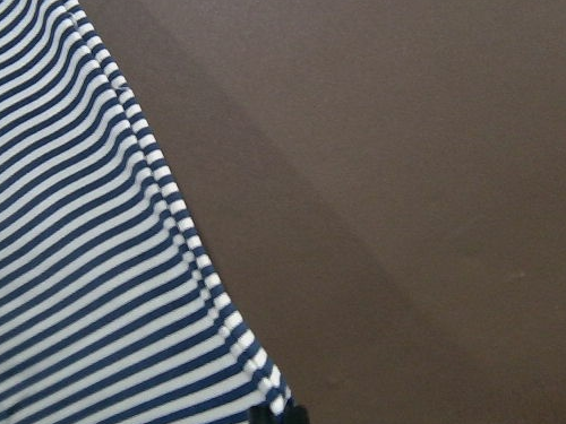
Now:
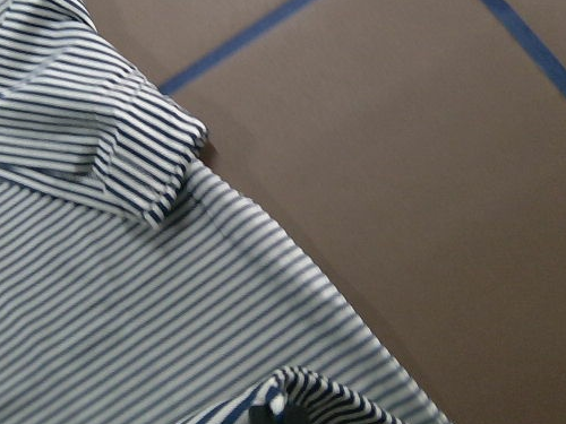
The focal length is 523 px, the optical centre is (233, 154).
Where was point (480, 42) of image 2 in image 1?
out of view
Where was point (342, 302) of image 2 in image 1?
moved
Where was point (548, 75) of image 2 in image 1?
out of view
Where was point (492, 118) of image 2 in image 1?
out of view
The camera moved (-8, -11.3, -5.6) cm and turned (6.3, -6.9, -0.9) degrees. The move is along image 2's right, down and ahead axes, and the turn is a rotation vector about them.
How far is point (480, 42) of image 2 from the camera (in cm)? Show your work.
Same point in image 1: out of view, so can't triangulate
Depth by eye ≈ 29.1 cm
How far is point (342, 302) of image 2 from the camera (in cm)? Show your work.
Same point in image 1: it moved, so can't triangulate
Depth by eye ≈ 26.2 cm
